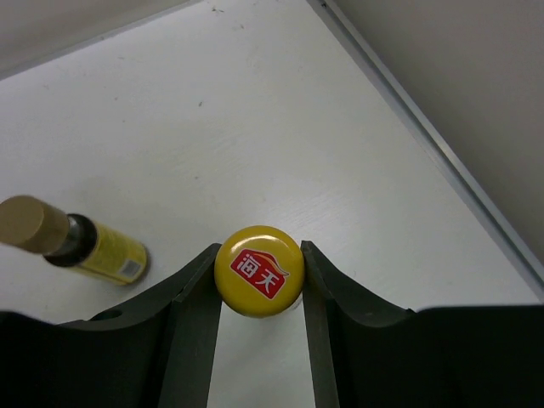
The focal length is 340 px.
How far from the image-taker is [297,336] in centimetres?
30.2

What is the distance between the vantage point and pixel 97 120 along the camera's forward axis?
36.8 centimetres

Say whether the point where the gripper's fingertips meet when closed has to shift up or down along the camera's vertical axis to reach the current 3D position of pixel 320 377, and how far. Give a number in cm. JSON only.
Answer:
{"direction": "down", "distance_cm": 2.3}

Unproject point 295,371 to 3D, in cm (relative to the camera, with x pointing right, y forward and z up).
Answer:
(1.9, 29.3, -14.4)

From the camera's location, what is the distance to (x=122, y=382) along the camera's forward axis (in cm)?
5.6

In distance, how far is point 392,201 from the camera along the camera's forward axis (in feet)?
1.135

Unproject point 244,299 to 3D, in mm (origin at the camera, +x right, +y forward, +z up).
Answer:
(-10, 117, -32)

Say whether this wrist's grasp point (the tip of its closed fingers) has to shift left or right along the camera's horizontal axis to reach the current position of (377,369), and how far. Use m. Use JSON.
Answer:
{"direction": "right", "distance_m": 0.020}

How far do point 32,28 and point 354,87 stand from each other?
0.382 meters

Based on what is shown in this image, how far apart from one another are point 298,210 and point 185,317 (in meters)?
0.264

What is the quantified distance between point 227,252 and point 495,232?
0.329 metres

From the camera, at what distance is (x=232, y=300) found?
0.117 m

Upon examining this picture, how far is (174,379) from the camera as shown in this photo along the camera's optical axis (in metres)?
0.073

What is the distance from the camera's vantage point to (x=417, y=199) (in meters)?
0.347

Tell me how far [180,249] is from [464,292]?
27.6cm

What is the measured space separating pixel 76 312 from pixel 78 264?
116mm

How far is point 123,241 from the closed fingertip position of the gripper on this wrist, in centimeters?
16.2

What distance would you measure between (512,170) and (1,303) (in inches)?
20.23

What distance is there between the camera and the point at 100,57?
0.396 meters

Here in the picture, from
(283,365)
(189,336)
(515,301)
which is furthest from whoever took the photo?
(515,301)

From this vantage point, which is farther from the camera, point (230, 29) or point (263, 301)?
point (230, 29)

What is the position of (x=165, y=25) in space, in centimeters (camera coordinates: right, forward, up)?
(-13.5, 41.4, 22.8)

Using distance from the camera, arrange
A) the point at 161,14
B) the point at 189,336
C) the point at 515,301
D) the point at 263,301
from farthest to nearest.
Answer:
the point at 161,14, the point at 515,301, the point at 263,301, the point at 189,336

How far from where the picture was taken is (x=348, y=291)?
88mm

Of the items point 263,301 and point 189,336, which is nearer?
point 189,336

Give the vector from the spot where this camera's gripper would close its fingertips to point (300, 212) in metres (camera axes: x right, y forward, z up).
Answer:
(0.032, 0.190, 0.013)
